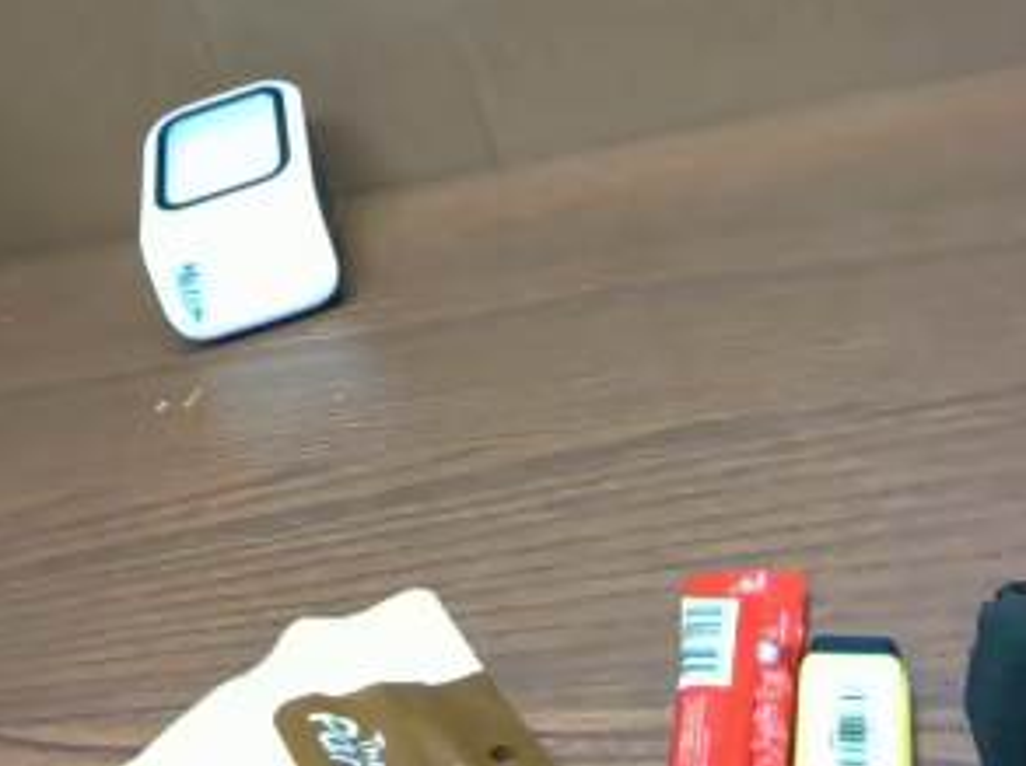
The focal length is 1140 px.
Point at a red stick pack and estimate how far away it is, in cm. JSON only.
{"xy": [733, 708], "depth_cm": 27.8}
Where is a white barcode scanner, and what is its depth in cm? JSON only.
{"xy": [236, 229], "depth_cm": 53.7}
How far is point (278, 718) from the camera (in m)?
0.299
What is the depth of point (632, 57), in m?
0.603
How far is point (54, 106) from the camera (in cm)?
71.1
